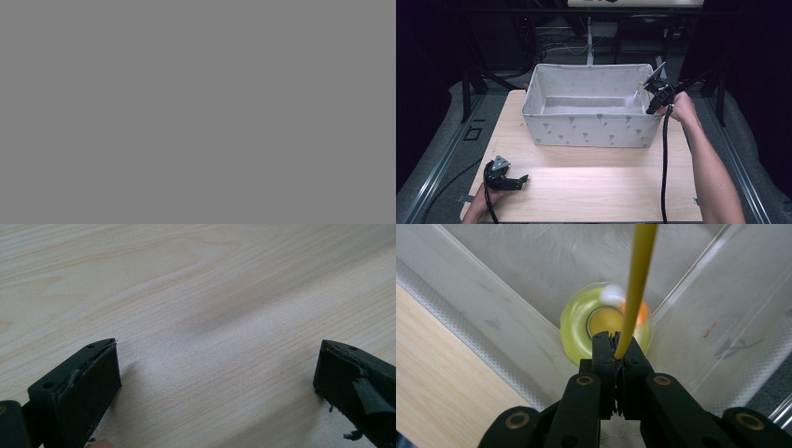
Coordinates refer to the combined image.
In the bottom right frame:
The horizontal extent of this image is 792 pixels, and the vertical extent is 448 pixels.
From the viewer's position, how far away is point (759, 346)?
0.082 meters

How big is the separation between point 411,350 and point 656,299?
1.143 feet

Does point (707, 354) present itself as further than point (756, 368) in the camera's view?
Yes

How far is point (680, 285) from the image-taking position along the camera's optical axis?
258 mm

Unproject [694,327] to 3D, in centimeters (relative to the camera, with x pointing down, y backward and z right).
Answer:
(-0.6, -15.3, 7.6)

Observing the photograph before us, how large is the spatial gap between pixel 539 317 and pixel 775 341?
241mm

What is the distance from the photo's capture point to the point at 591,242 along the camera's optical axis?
0.264 meters

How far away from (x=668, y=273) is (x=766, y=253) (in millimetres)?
132

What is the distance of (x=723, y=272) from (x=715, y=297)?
0.141ft

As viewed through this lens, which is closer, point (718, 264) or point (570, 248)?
point (718, 264)

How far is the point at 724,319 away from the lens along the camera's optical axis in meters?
0.121

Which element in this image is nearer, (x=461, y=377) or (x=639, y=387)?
(x=639, y=387)

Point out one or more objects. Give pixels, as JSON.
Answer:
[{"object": "thin yellow stick", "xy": [636, 285]}, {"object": "bin", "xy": [484, 294]}]

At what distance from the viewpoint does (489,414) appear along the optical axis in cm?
28.5

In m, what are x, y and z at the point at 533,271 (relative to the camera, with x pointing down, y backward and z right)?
(-0.086, -0.269, -0.080)

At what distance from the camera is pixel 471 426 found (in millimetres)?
287

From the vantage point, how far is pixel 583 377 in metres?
0.077

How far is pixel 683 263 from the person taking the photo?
25.8 cm
